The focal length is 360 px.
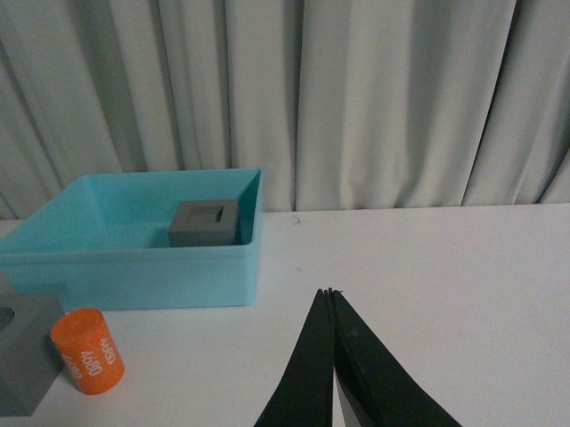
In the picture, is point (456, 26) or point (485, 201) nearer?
point (456, 26)

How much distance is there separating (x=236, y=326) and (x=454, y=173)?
1.543 ft

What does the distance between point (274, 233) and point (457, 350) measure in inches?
13.02

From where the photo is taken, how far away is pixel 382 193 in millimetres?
672

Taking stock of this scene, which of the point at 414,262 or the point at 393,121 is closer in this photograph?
the point at 414,262

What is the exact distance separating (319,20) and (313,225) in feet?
1.07

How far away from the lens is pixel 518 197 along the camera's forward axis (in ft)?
2.22

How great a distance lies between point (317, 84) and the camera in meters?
0.54

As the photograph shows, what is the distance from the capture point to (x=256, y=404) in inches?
13.96

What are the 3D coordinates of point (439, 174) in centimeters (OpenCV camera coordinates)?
(28.1, -7.9, 64.6)

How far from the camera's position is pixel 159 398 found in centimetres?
36.2

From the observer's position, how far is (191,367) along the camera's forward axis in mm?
393

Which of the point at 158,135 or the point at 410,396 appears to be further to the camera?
the point at 158,135

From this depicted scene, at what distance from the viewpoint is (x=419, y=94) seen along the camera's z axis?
1.867 ft

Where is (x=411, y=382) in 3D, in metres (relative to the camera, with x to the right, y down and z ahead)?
(0.023, 0.031, 0.065)

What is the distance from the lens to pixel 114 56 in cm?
54.1

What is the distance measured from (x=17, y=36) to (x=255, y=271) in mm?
476

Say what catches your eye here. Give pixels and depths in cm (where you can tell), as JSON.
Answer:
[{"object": "box", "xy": [134, 277]}, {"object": "cylinder", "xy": [87, 350], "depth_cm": 33.3}]
